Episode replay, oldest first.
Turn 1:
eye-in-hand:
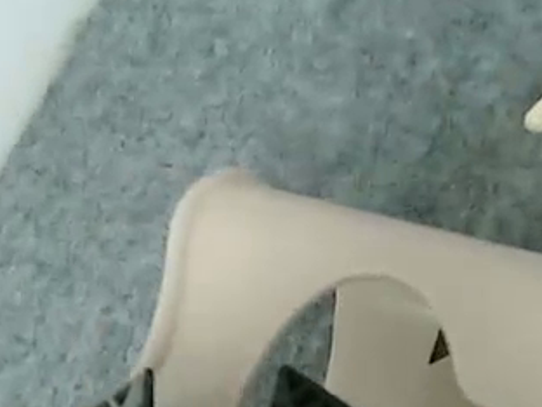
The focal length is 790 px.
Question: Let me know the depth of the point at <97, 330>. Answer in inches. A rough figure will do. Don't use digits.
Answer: Nine inches.

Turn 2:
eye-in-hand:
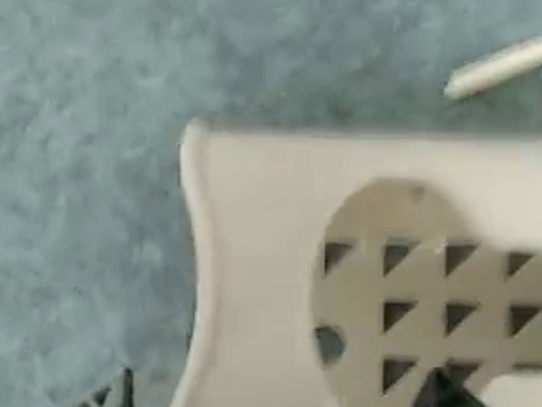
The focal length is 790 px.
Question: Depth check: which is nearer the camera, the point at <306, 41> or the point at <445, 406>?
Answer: The point at <445, 406>.

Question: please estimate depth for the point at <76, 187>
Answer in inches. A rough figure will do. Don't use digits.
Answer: Eight inches.

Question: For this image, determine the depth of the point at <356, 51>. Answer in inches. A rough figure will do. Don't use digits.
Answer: Nine inches.

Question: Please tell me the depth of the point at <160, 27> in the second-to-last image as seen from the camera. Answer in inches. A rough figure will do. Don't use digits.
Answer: Ten inches.

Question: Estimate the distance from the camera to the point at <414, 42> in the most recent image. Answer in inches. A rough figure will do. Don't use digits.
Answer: Nine inches.

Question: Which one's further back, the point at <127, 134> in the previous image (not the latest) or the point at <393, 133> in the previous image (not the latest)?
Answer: The point at <127, 134> in the previous image (not the latest).

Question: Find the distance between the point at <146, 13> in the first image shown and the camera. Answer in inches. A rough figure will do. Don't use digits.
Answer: Ten inches.

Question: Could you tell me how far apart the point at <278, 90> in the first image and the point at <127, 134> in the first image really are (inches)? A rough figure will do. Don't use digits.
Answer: Two inches.

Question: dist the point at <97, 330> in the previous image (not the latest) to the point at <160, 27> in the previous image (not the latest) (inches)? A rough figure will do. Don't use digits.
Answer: Four inches.

